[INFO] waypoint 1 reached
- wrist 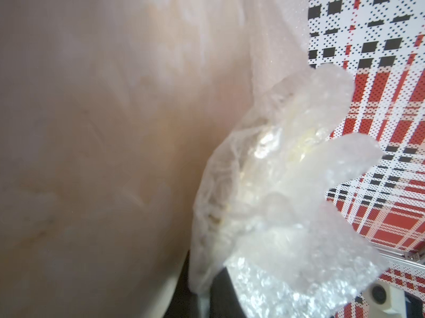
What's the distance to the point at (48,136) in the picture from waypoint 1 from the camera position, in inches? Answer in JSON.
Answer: {"result_in": 1.6}
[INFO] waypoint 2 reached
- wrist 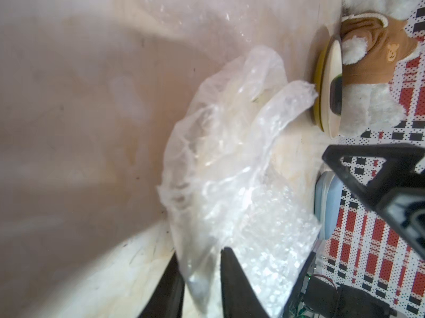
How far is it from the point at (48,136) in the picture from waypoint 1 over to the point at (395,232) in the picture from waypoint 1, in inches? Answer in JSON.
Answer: {"result_in": 39.4}
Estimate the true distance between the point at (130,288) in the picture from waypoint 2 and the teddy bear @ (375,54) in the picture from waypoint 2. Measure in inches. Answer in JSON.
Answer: {"result_in": 20.5}
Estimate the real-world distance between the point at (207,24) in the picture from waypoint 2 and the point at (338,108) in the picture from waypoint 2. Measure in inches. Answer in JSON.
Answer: {"result_in": 14.6}
